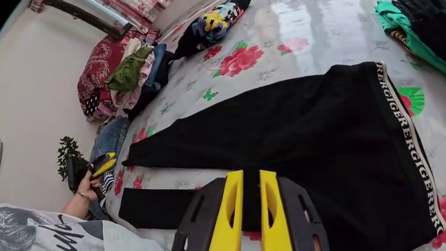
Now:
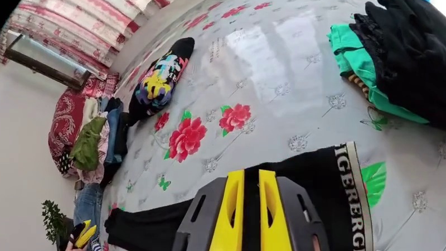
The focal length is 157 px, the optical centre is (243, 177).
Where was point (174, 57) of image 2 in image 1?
[233, 4]
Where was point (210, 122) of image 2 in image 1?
[268, 47]
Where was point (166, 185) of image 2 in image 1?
[212, 96]
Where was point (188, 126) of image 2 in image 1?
[243, 52]
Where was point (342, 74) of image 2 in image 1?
[385, 31]
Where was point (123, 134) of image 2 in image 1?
[167, 65]
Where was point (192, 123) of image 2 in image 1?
[248, 49]
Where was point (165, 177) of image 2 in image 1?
[212, 90]
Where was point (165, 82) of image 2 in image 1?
[224, 19]
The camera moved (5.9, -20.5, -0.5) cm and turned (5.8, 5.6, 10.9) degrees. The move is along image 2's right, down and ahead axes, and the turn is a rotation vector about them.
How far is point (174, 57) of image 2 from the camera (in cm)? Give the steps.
Same point in image 1: (233, 4)
Lens distortion: too large to triangulate
Depth by eye: about 53.3 cm
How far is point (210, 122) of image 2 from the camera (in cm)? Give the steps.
Same point in image 1: (268, 47)
Lens distortion: too large to triangulate
Depth by eye: about 43.5 cm
